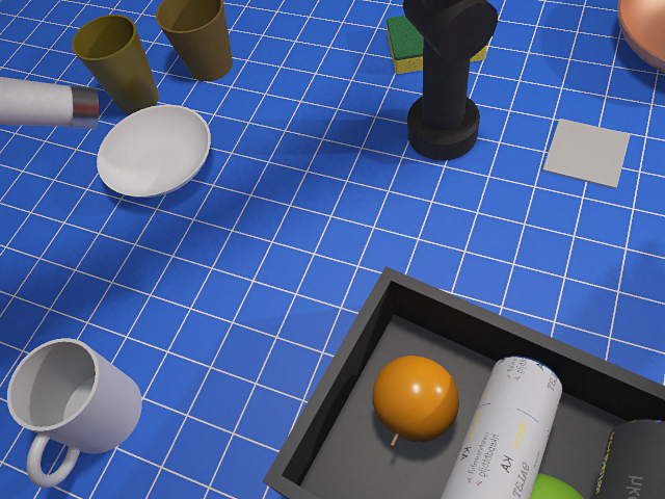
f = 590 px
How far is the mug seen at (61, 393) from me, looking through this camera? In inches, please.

21.8 inches

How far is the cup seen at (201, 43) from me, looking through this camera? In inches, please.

27.6 inches

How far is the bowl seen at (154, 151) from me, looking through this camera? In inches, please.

28.0 inches

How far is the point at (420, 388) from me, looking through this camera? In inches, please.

18.1 inches

